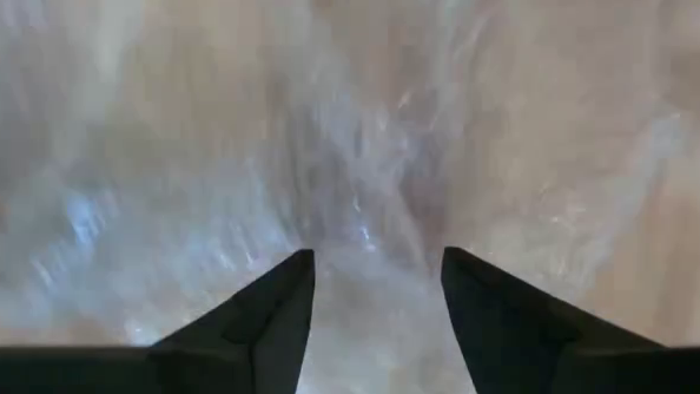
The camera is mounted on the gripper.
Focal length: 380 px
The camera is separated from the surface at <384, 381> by 13.7 centimeters.
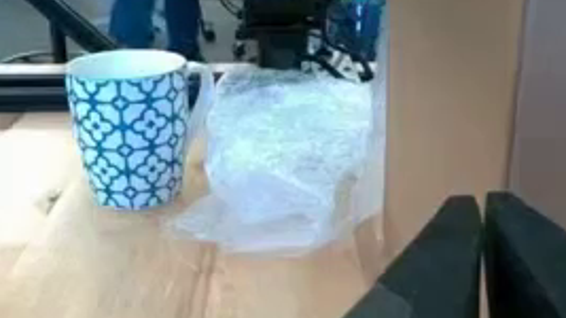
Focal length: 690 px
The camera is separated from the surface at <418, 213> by 29.1 centimeters.
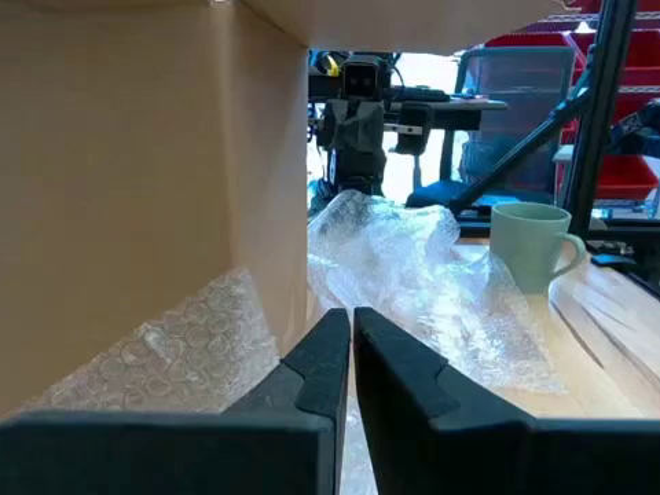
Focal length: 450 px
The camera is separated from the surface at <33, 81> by 16.9 centimeters.
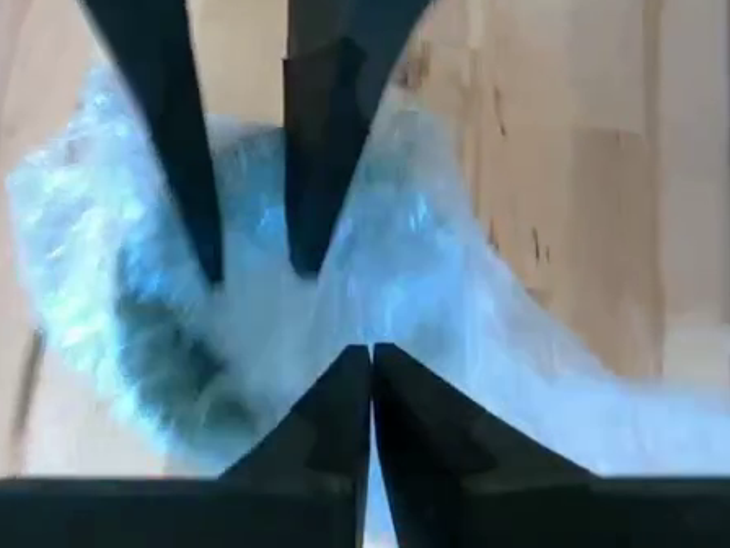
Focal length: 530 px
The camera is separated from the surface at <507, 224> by 22.8 centimeters.
